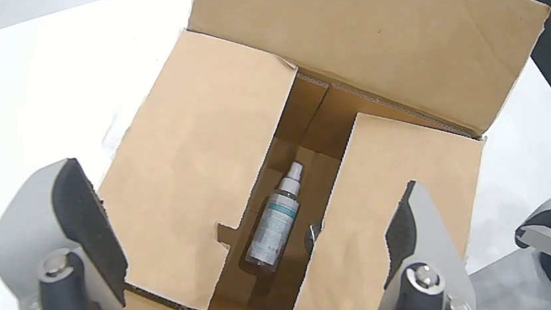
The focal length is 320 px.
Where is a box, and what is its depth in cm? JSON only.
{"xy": [359, 60], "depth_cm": 30.2}
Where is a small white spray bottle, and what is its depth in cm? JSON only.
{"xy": [282, 206], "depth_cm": 37.2}
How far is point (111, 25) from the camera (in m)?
0.491
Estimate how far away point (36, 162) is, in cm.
42.3
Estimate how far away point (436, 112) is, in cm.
30.0
